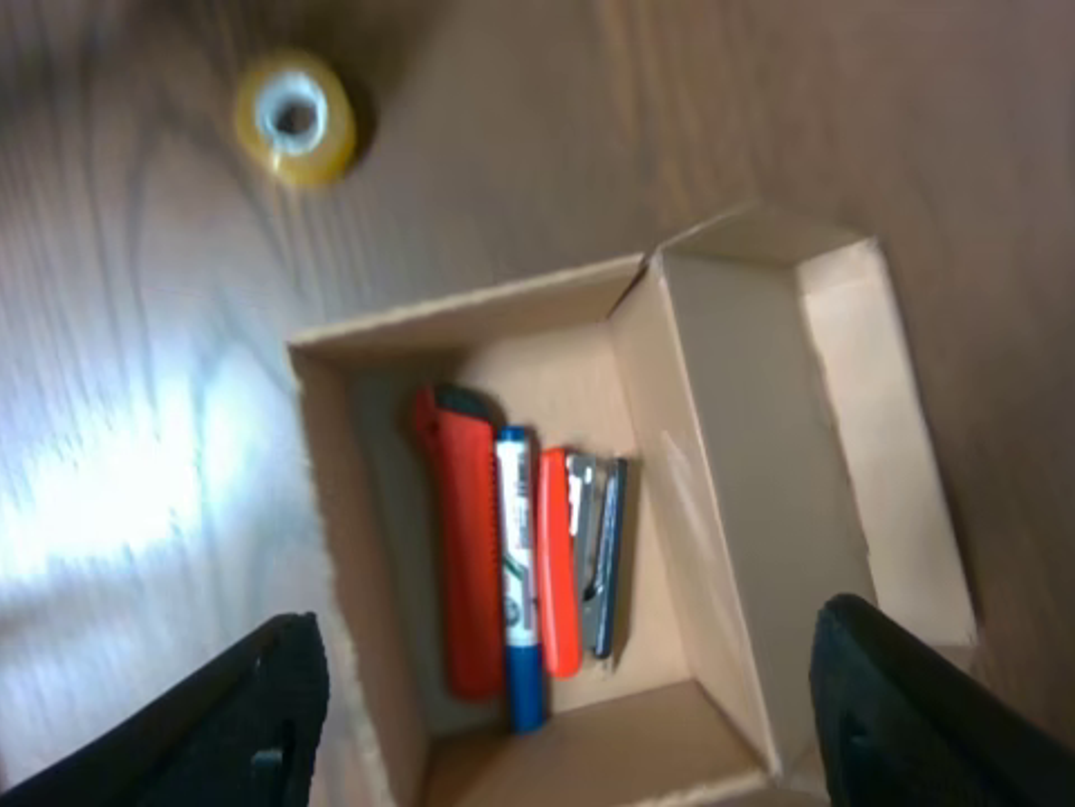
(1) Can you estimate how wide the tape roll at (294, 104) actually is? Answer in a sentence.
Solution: Edge to edge, the tape roll at (294, 104) spans 5.4cm.
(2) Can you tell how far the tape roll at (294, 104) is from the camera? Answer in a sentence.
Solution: The tape roll at (294, 104) appears at a camera distance of 35.1cm.
